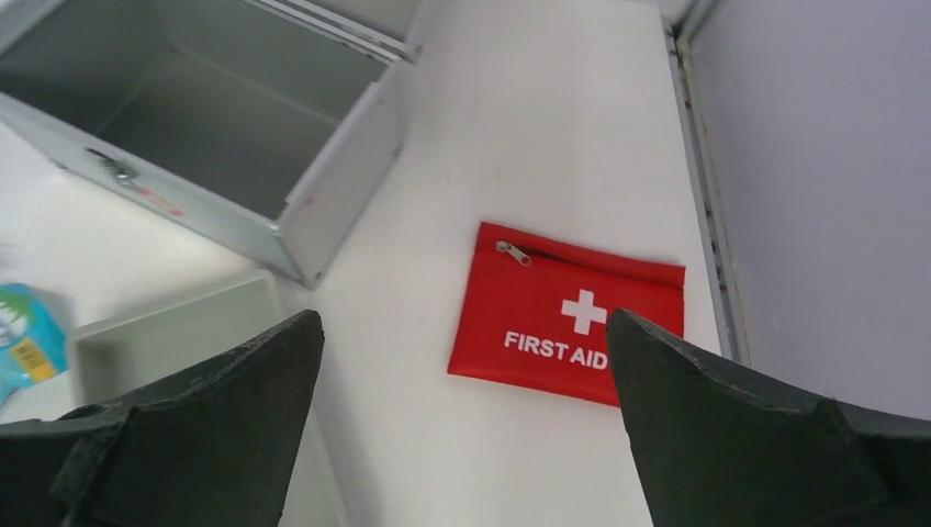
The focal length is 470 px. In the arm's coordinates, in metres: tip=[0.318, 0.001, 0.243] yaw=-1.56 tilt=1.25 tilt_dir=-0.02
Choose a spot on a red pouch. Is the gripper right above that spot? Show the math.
Red pouch: at (548, 290)
Spot straight below the gripper: (436, 392)
Error right in the picture ≈ 0.089 m
Error up in the picture ≈ 0.080 m
Picture right, in the arm's axes = (cos(yaw), sin(yaw)) = (cos(-1.56), sin(-1.56)) = (0.011, -1.000)
Picture up, in the arm's axes = (-sin(yaw), cos(yaw)) = (1.000, 0.011)
Move = error right × picture right + error up × picture up = 0.089 × (0.011, -1.000) + 0.080 × (1.000, 0.011) = (0.081, -0.088) m
Target = tip + move = (0.318, 0.001) + (0.081, -0.088) = (0.399, -0.087) m
Length of the move = √(0.081² + (-0.088)²) = 0.120 m
Lined up (within 0.02 m)? 0.120 ≥ 0.02, so no
